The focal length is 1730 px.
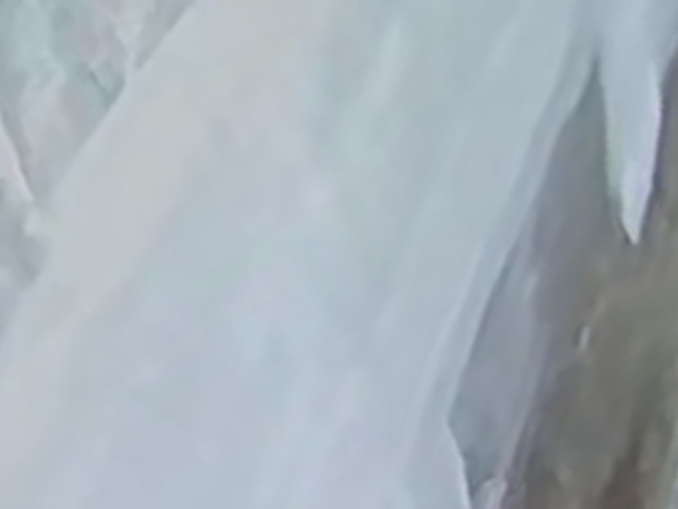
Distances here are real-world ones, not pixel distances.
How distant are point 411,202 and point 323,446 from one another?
0.459ft

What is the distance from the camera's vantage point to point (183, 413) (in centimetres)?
70.1

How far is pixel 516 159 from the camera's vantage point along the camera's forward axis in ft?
3.538

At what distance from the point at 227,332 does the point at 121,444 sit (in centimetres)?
8.3

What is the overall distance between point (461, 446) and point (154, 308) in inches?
16.91

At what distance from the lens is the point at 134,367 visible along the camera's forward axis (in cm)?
66.2

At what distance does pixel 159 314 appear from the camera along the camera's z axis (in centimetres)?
67.2

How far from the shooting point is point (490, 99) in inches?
39.98

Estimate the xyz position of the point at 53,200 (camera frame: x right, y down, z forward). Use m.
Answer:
(-0.093, -0.017, 0.587)

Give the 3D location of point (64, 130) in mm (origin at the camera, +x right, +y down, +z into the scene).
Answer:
(-90, -41, 590)

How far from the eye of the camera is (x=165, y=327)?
67.7 centimetres

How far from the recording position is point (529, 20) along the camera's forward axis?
3.494 feet

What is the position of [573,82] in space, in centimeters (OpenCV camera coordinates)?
(15.9, -11.7, 117.0)

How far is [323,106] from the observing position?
0.775 meters

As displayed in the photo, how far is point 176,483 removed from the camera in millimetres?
709
